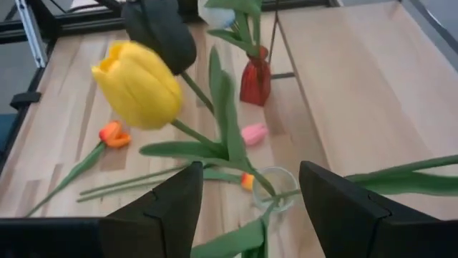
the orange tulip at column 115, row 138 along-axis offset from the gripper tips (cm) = 29.1
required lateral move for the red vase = right
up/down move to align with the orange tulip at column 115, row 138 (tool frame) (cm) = 10.6 down
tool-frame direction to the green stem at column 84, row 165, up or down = down
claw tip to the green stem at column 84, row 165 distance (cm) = 40.9
